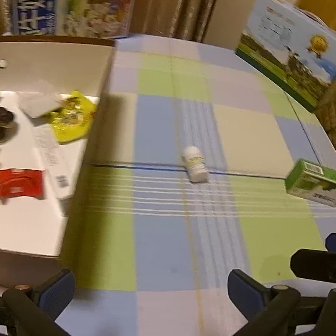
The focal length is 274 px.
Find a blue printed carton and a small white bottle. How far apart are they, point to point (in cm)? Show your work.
Blue printed carton: pixel (35, 4), depth ~ 39.3 cm
Small white bottle: pixel (195, 164), depth ~ 37.1 cm
Gap in the image plane ~ 44.7 cm
Depth gap = 39.3 - 37.1 = 2.2 cm
Straight-line distance = sqrt(gap in the image plane**2 + depth gap**2) = sqrt(44.7**2 + 2.2**2) = 44.8 cm
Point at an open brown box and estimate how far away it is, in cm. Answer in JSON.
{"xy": [93, 83], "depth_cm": 41.4}
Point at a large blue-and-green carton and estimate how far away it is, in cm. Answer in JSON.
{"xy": [294, 54], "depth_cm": 51.3}
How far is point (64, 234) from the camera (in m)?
0.187
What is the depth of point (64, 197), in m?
0.286
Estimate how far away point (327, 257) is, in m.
0.153
